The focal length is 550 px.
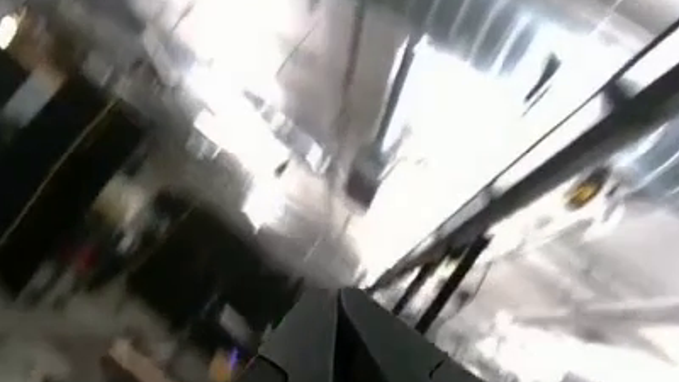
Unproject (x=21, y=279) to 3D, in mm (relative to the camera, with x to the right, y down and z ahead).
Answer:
(-2392, 659, 3886)

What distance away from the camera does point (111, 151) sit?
413.8 centimetres

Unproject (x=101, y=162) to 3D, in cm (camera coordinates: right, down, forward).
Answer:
(-184.5, -22.5, 410.8)

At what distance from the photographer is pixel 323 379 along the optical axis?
6.7cm

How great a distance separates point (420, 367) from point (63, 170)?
174.59 inches

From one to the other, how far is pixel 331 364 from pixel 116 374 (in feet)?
5.823

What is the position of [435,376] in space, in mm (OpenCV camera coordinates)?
(12, 23, 69)

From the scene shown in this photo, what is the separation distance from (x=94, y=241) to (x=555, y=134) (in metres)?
3.377

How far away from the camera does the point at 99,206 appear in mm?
4119

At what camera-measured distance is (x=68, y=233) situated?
403.2 centimetres

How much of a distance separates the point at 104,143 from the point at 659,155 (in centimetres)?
357.9

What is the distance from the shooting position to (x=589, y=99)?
2043 millimetres

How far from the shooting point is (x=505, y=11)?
94.23 inches

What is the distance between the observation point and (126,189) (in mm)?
4203

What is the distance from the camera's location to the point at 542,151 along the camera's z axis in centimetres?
242.6

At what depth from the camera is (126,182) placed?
13.779 feet
